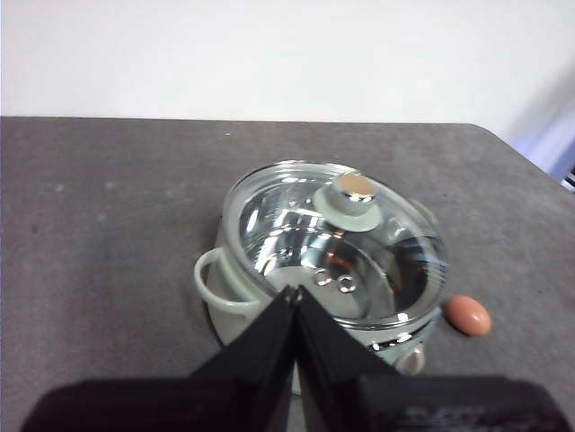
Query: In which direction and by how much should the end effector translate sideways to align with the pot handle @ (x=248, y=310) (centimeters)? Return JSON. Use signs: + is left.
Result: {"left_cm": 3.8}
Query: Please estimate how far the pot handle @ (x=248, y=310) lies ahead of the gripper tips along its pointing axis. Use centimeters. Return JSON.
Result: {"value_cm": 18.0}
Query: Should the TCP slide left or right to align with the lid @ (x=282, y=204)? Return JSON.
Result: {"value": "left"}
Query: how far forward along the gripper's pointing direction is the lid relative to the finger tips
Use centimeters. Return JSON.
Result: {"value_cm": 34.7}
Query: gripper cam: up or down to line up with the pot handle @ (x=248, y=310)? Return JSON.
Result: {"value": "down"}
